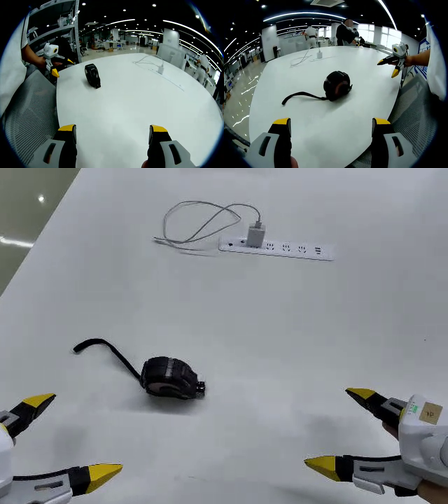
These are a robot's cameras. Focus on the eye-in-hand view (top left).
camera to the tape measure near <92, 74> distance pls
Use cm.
The camera is 29.4 centimetres from the tape measure near <92, 74>.
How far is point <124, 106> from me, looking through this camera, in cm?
That's 22.1 centimetres.
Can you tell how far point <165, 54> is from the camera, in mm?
837 millimetres from the camera.
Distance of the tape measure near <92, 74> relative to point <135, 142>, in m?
Just about 0.278 metres.
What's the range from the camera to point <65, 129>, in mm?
Maybe 81 millimetres.
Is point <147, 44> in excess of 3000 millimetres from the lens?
yes
